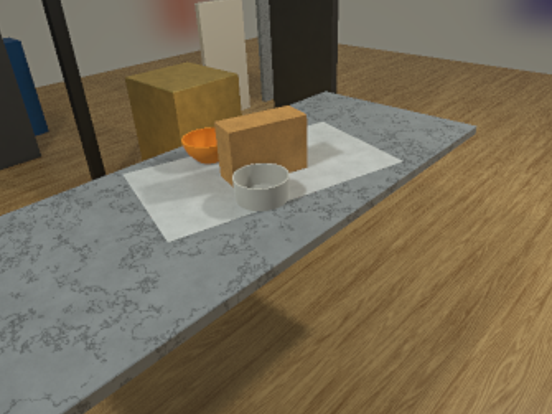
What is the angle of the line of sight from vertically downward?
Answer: about 59 deg
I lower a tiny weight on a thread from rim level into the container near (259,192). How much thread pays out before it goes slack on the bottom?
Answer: about 0.06m
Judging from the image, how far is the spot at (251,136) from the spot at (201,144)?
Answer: about 0.29m
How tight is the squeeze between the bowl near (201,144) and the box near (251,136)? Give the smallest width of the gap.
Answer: about 0.05m
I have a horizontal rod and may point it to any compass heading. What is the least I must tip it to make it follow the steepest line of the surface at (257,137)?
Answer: about 90 deg
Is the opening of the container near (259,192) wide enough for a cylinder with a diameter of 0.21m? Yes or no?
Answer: no
